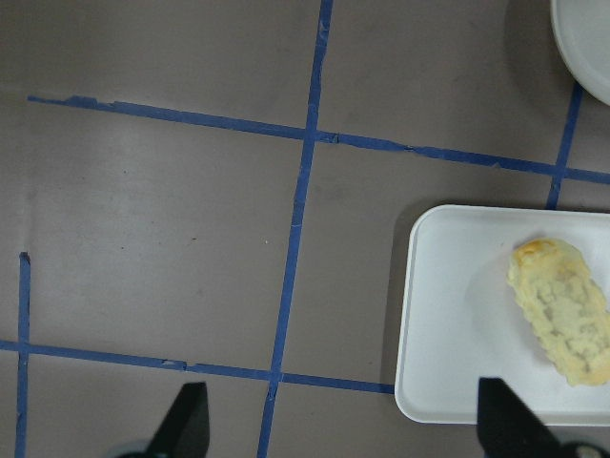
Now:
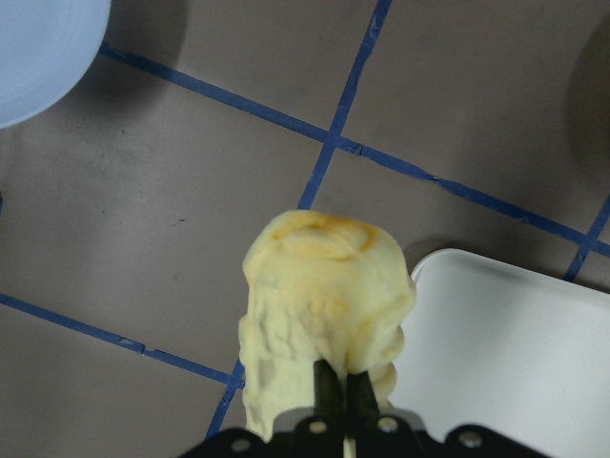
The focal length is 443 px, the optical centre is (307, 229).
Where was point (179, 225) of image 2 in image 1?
[193, 244]
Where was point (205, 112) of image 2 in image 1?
[193, 137]
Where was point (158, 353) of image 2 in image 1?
[200, 366]
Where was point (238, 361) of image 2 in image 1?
[273, 355]
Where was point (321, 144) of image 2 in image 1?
[301, 141]
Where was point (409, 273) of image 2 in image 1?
[407, 238]
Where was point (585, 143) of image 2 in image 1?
[532, 85]
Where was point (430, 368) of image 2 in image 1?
[448, 320]
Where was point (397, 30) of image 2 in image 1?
[343, 26]
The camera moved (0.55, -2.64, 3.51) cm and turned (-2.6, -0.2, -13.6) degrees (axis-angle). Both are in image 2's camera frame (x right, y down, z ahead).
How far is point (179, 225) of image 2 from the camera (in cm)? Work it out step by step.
In image 1: (193, 244)
Lens distortion: small
With the camera's turn undone = (193, 244) rotated by (2.6, 0.2, 13.6) degrees = (197, 197)
Parallax in y = 197 - 225 = -28 px
Pixels from centre = 197 - 229 = -32 px
Depth = (focal length * move down - pixels from centre * move ahead) / parallax = (443 * (-2.64) - (-32) * 3.51) / (-28) = (-1169.52 - (-112.32)) / (-28) = -1057.2 / (-28) = 37.8 cm
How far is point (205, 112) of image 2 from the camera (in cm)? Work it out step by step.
In image 1: (193, 137)
Lens distortion: small
With the camera's turn undone = (193, 137) rotated by (2.6, 0.2, 13.6) degrees = (221, 92)
Parallax in y = 92 - 112 = -20 px
Pixels from centre = 92 - 229 = -137 px
Depth = (focal length * move down - pixels from centre * move ahead) / parallax = (443 * (-2.64) - (-137) * 3.51) / (-20) = (-1169.52 - (-480.87)) / (-20) = -688.65 / (-20) = 34.4 cm
